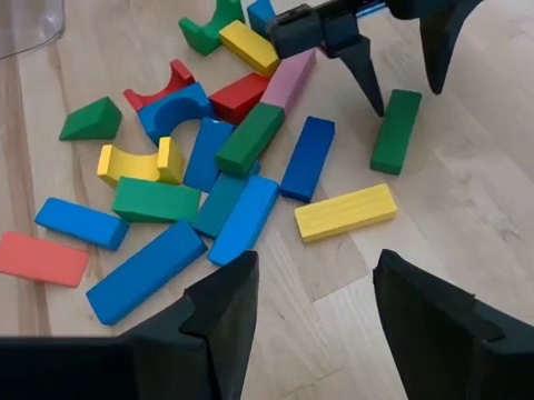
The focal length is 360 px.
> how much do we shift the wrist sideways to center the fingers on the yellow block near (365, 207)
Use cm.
Around 4.6 centimetres to the right.
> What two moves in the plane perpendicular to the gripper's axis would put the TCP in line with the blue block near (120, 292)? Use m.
To line the gripper up with the blue block near (120, 292) in its own frame, it should move 0.131 metres to the left and 0.097 metres down.
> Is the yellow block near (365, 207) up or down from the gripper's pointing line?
Shift down.
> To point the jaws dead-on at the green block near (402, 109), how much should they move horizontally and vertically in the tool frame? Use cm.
The gripper should go 8.3 centimetres to the right and 2.2 centimetres up.
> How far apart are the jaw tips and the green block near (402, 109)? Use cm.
roughly 22.4 centimetres
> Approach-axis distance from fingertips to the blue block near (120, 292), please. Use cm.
Roughly 12.3 centimetres ahead of the tips.
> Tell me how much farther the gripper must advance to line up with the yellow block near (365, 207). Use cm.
Roughly 14.9 centimetres ahead of the tips.
